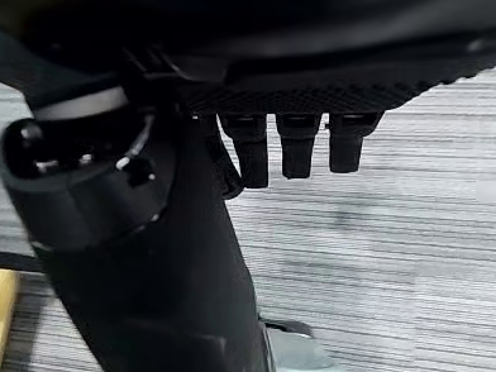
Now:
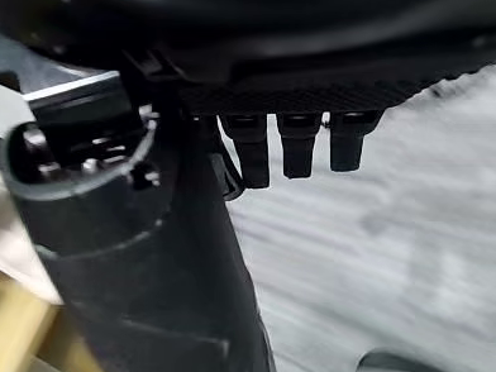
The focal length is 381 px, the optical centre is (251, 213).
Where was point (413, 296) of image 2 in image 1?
[257, 248]
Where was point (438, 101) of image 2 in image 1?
hidden
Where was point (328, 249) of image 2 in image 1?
hidden
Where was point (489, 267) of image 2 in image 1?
[303, 212]
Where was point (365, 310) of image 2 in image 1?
hidden
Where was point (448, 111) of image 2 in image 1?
hidden
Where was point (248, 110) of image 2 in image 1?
on the gripper
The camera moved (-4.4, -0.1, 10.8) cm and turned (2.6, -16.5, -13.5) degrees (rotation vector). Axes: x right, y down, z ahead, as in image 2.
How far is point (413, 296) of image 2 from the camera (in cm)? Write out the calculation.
In image 1: (257, 248)
Lens distortion: small
Without the rotation = (257, 248) rotated by (-2.6, 16.5, 13.5) degrees = (359, 281)
Parallax in x = 359 − 413 = -54 px
Pixels from centre = 359 − 251 = 108 px
Depth = (focal length × move right − pixels from centre × move ahead) / parallax = (381 × (-4.4) − 108 × 10.8) / (-54) = (-1676.4 − 1166.4) / (-54) = -2842.8 / (-54) = 52.6 cm
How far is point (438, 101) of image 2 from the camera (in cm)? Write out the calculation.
In image 1: hidden, so can't triangulate
Depth ≈ 60.8 cm
